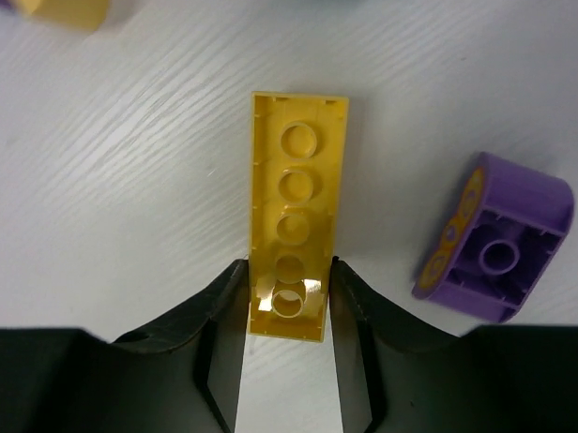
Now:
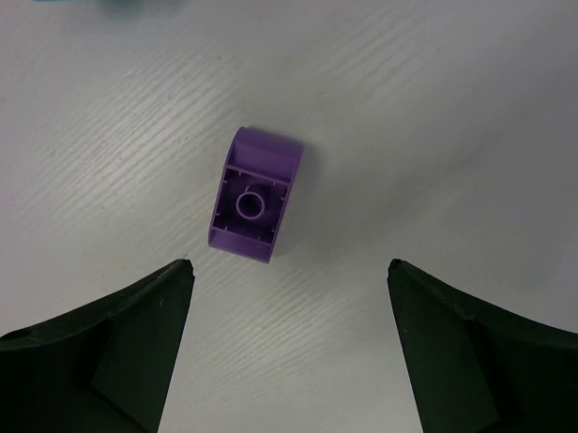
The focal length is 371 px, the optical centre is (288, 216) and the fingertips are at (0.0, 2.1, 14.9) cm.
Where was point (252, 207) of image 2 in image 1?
[497, 258]
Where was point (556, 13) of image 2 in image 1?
out of view
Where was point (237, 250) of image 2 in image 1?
[466, 311]
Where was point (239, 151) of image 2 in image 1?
[500, 187]
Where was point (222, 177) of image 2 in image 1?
[474, 221]
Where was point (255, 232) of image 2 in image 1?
[495, 292]
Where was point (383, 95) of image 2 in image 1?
out of view
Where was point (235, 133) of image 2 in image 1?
[485, 161]
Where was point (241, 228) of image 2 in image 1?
[478, 285]
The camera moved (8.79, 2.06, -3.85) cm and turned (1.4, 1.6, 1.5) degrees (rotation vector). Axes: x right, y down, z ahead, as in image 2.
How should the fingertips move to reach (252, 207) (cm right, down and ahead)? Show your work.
Match in image 1: (497, 258)
Lens distortion: small
Corrected for the turn = (497, 258) rotated by (-1.4, -1.6, -1.5) degrees = (485, 261)
Shift in x = 485 - 252 = 233 px
Pixels from centre = 485 - 288 = 197 px
Depth = (focal length * move right - pixels from centre * move ahead) / shift = (371 * 8.79 - 197 * (-3.85)) / 233 = (3261.09 - (-758.45)) / 233 = 4019.54 / 233 = 17.3 cm
Right of the camera = (x - centre x) * depth / focal length = (252 - 288) * 17.3 / 371 = -1.7 cm
Down from the camera = (y - centre y) * depth / focal length = (207 - 216) * 17.3 / 371 = -0.4 cm
Offset = (right, down, depth) - fingertips = (-1.7, -0.4, 17.3) - (0.0, 2.1, 14.9) = (-1.7, -2.5, 2.4) cm
Between the fingers? no
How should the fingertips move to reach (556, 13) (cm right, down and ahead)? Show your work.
Match in image 1: out of view, so can't triangulate
Depth by eye ≈ 15.3 cm
Right of the camera ≈ 11.2 cm
Down from the camera ≈ -8.5 cm
Offset = (right, down, depth) - fingertips = (11.2, -8.5, 15.3) - (0.0, 2.1, 14.9) = (11.2, -10.6, 0.4) cm
Between the fingers? no
